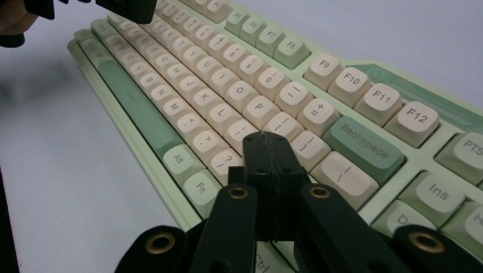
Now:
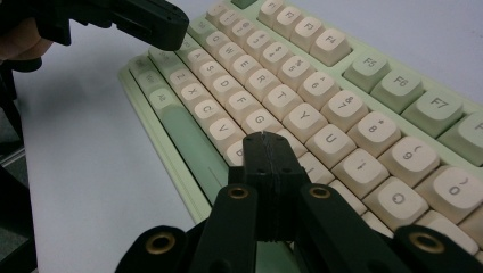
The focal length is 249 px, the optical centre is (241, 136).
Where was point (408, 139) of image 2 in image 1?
[250, 56]
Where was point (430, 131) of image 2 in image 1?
[268, 53]
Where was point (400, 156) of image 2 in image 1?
[244, 66]
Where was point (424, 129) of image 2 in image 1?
[265, 52]
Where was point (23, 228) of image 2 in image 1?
out of view
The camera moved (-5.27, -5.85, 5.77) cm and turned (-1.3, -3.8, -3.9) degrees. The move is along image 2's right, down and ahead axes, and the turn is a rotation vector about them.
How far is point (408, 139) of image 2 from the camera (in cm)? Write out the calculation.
Match in image 1: (250, 56)
Lens distortion: small
Without the rotation = (250, 56) rotated by (1.3, 3.8, 3.9) degrees = (272, 51)
Shift in x = 272 - 408 = -136 px
Pixels from centre = 272 - 241 = 31 px
Depth = (focal length · move right - pixels from centre · move ahead) / shift = (249 · (-5.27) - 31 · 5.77) / (-136) = (-1312.23 - 178.87) / (-136) = -1491.1 / (-136) = 11.0 cm
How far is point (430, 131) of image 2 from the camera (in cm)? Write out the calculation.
Match in image 1: (268, 53)
Lens distortion: small
Without the rotation = (268, 53) rotated by (1.3, 3.8, 3.9) degrees = (291, 48)
Shift in x = 291 - 430 = -139 px
Pixels from centre = 291 - 241 = 50 px
Depth = (focal length · move right - pixels from centre · move ahead) / shift = (249 · (-5.27) - 50 · 5.77) / (-139) = (-1312.23 - 288.5) / (-139) = -1600.73 / (-139) = 11.5 cm
